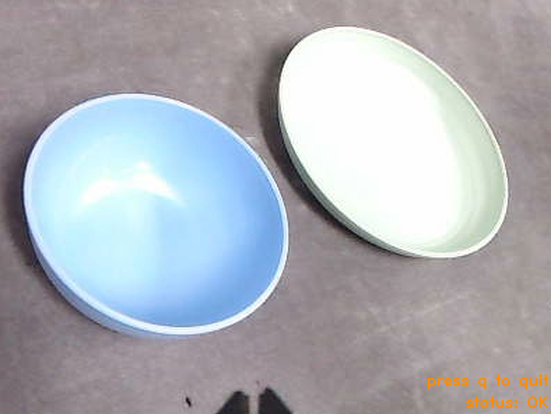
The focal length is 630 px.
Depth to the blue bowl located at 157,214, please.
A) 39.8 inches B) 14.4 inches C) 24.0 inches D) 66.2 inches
B
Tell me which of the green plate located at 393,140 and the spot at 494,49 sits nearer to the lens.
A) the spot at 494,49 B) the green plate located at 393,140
B
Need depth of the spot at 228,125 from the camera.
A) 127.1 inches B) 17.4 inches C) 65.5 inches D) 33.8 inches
B
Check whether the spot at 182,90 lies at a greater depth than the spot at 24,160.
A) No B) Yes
B
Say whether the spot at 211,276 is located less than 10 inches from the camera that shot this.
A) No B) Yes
A
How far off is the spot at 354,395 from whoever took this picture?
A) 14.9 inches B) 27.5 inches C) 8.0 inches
A
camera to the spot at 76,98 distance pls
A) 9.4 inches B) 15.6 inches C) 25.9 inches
B
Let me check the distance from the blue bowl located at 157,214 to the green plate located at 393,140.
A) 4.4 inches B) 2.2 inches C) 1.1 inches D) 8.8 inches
D
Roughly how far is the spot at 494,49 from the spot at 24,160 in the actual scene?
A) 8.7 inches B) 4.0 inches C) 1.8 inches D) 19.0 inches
D
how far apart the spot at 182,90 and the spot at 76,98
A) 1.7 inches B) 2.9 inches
B
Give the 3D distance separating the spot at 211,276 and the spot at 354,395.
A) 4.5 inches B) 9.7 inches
A
